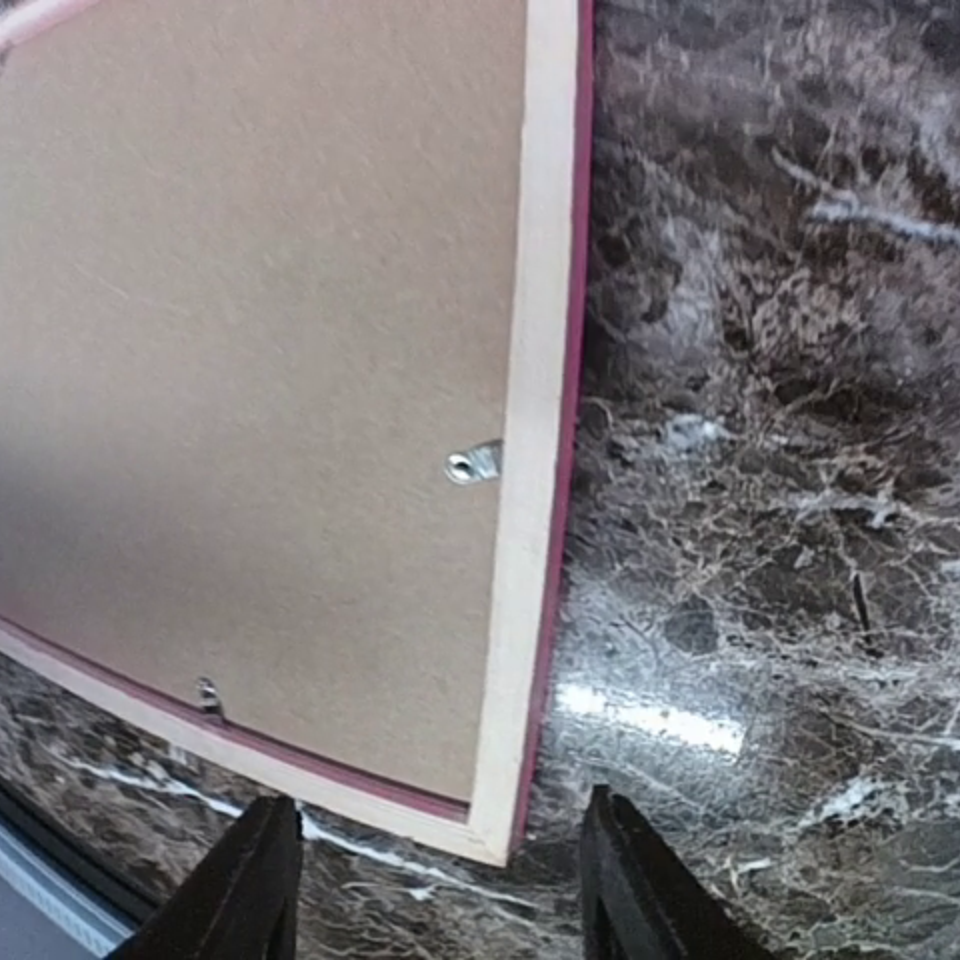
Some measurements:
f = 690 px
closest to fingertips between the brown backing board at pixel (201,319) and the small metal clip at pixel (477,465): The small metal clip
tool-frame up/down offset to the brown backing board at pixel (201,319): 0.041 m up
